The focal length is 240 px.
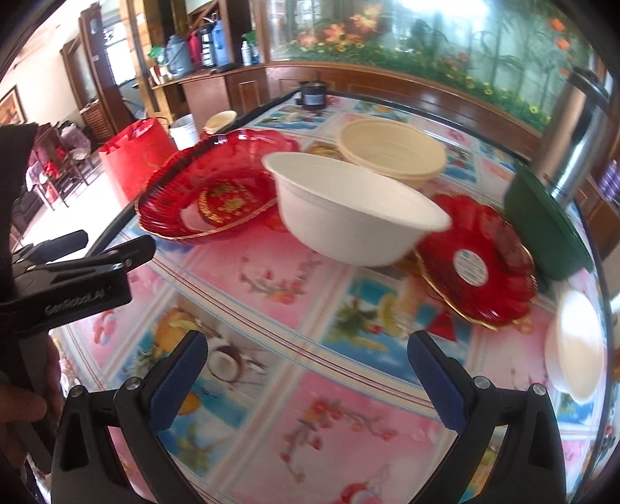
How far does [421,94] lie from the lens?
79.5 cm

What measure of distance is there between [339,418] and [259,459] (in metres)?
0.066

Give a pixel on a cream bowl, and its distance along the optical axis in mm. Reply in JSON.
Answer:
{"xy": [391, 151], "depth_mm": 292}

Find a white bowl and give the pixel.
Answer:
[357, 209]

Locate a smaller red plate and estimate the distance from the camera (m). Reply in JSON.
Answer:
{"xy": [481, 264], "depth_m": 0.202}

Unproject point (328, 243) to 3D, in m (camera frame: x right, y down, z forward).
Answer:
(0.014, -0.012, 0.154)

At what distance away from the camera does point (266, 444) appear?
131 mm

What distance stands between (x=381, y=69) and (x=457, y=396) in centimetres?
122.1

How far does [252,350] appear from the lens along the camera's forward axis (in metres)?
0.172

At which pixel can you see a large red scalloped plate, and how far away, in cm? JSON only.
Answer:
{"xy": [209, 198], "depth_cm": 27.0}

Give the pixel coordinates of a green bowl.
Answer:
(546, 233)

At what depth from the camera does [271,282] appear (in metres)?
0.206

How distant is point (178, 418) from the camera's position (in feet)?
0.452

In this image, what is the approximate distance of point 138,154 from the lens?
42.8cm

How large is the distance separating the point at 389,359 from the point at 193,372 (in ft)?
0.450

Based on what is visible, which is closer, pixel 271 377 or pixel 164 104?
pixel 271 377

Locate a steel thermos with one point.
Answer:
(574, 136)

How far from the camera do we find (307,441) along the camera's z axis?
133mm

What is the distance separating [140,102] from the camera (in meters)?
2.270

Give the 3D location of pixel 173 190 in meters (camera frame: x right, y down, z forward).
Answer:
(-0.183, -0.098, 0.278)

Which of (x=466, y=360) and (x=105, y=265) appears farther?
(x=466, y=360)

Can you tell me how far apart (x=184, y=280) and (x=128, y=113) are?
373.3 cm

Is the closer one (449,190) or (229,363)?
(229,363)
